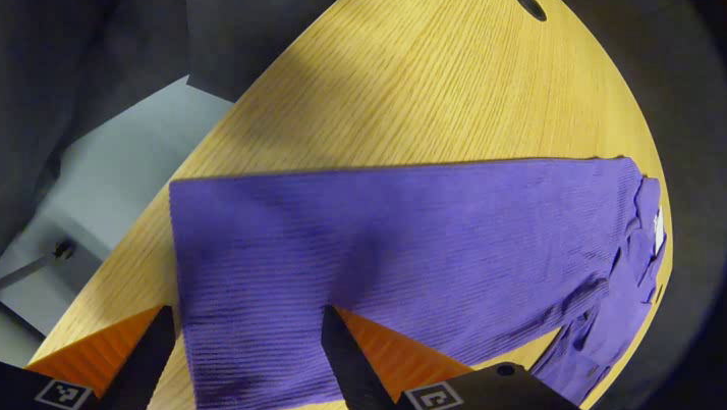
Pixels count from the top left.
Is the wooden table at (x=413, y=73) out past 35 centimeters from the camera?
no
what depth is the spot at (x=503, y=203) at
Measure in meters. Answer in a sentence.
Looking through the camera, the spot at (x=503, y=203) is about 0.217 meters away.
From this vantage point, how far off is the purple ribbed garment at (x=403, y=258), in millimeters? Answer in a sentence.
The purple ribbed garment at (x=403, y=258) has a depth from the camera of 180 millimeters.
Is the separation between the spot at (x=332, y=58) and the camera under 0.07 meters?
no
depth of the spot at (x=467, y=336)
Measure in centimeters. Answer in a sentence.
From where the picture was taken, the spot at (x=467, y=336) is about 19.8 centimeters away.
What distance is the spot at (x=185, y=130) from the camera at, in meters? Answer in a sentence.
The spot at (x=185, y=130) has a depth from the camera of 0.786 meters.
